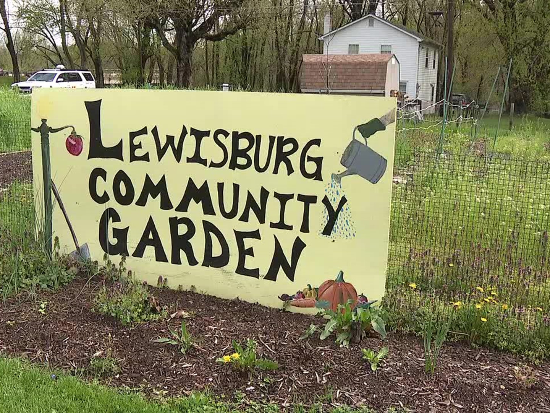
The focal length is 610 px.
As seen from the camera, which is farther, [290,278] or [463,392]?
[290,278]

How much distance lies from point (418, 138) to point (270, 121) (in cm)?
942

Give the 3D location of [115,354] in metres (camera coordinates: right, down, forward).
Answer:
(-0.92, 0.85, 3.45)

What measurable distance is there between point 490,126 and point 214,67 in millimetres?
25414

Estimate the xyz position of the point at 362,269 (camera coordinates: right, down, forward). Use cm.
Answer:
(56, 40, 394)

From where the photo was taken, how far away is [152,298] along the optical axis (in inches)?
158

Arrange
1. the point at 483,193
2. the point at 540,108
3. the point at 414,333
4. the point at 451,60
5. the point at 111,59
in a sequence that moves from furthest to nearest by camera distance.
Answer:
1. the point at 111,59
2. the point at 540,108
3. the point at 451,60
4. the point at 483,193
5. the point at 414,333

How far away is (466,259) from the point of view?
4.92 metres

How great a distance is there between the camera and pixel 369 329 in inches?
144

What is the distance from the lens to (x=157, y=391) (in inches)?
124

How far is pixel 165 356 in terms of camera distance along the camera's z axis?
135 inches

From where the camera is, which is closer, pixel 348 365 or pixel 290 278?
pixel 348 365

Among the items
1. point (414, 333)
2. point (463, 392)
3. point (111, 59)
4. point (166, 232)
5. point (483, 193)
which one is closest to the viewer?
point (463, 392)

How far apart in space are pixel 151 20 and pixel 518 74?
63.9 feet

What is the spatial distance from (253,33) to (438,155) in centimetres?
3344

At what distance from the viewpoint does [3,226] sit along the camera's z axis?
4.98 metres

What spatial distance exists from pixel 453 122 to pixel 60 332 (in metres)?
15.5

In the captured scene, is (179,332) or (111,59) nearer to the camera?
(179,332)

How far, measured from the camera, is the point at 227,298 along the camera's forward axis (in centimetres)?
437

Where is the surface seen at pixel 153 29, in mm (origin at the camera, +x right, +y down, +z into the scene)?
(-6887, -10056, 34107)

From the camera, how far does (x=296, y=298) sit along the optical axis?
13.7 ft

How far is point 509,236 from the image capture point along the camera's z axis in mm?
5167

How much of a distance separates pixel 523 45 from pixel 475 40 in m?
4.30
